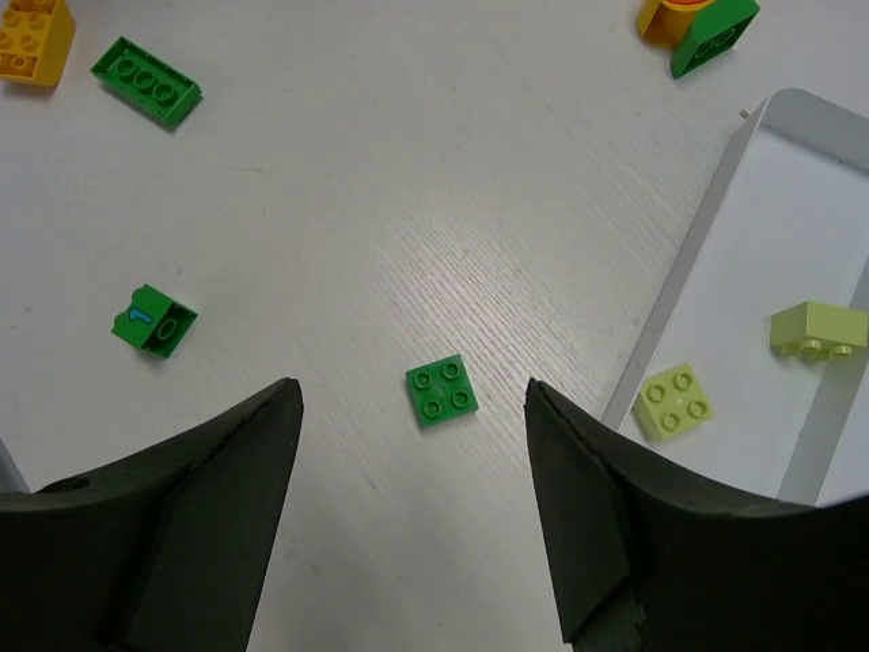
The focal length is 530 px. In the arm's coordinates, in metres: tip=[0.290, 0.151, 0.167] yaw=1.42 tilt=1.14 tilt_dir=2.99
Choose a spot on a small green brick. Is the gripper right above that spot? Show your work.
Small green brick: pixel (439, 386)
Going straight down, the gripper lands at: (421, 432)
Error right in the image ~ 0.009 m
Error up in the image ~ 0.023 m
Image right, in the arm's axes = (cos(yaw), sin(yaw)) = (cos(1.42), sin(1.42)) = (0.150, 0.989)
Image up, in the arm's axes = (-sin(yaw), cos(yaw)) = (-0.989, 0.150)
Move = error right * image right + error up * image up = 0.009 * (0.150, 0.989) + 0.023 * (-0.989, 0.150) = (-0.021, 0.012) m
New position = tip + move = (0.290, 0.151) + (-0.021, 0.012) = (0.269, 0.163) m
Distance to move = sqrt((-0.021)**2 + 0.012**2) = 0.024 m
Lined up (within 0.02 m)? 0.024 >= 0.02, so no
